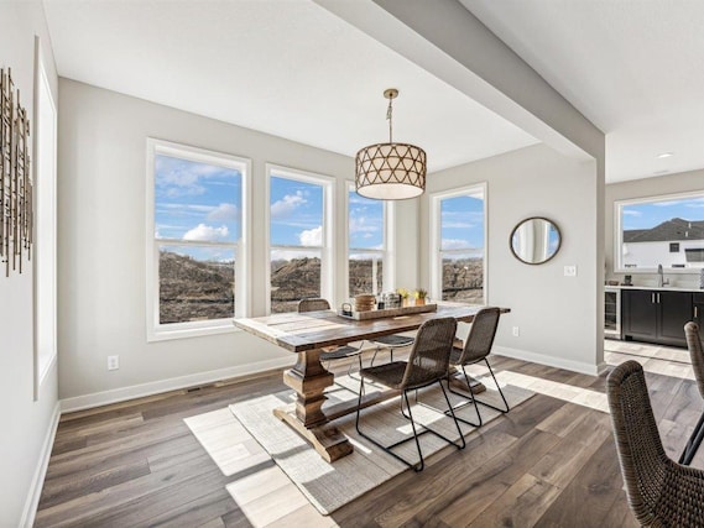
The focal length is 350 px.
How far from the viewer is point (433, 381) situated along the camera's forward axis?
239cm

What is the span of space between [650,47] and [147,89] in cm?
380

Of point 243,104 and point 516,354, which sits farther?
point 516,354

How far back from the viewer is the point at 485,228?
4.92m

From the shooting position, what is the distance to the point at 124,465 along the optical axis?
2106 millimetres

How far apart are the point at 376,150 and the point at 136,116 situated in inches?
86.1

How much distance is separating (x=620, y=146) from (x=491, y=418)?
3.73m

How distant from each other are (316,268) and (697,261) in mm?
5729

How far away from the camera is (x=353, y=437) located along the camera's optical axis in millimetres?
2472

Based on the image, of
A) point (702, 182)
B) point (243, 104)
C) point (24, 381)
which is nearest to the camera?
point (24, 381)

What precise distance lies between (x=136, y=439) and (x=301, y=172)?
3.11m

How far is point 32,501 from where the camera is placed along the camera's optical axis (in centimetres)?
171

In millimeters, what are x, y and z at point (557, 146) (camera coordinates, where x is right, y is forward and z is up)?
(1966, 3432, 1128)

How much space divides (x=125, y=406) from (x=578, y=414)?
12.1ft

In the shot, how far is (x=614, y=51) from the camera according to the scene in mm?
2472

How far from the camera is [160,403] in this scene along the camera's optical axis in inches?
117

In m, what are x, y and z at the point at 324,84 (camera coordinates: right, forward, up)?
(-0.23, 2.92, 1.48)

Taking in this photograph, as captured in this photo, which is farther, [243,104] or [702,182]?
[702,182]

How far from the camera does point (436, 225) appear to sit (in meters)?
5.60

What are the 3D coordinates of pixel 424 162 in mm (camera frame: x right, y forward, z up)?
(607, 2969, 847)

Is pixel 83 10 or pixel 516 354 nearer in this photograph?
pixel 83 10

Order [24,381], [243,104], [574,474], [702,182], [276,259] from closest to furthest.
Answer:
[24,381] → [574,474] → [243,104] → [276,259] → [702,182]

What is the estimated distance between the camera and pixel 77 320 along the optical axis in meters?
2.84
